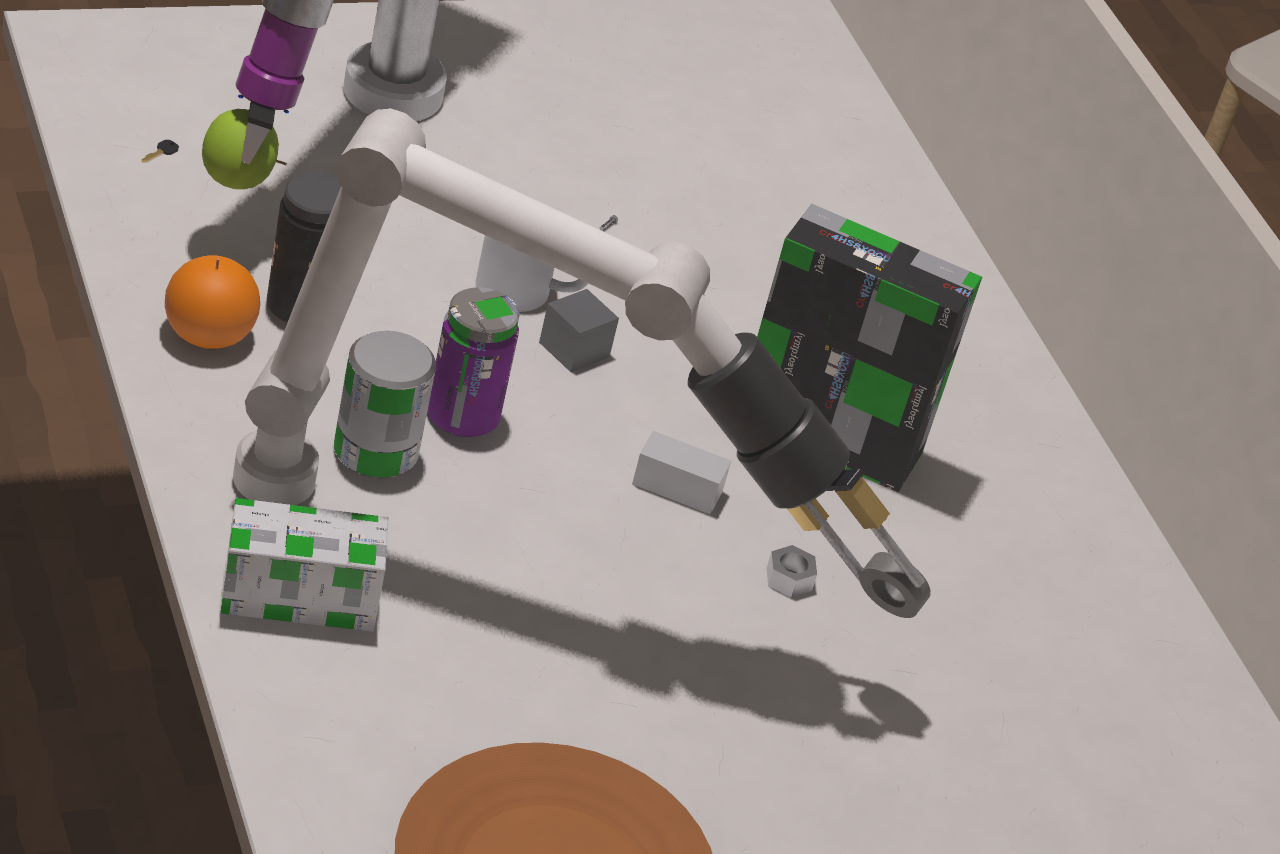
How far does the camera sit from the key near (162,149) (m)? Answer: 2.85
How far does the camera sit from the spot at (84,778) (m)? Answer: 3.22
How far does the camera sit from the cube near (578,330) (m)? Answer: 2.70
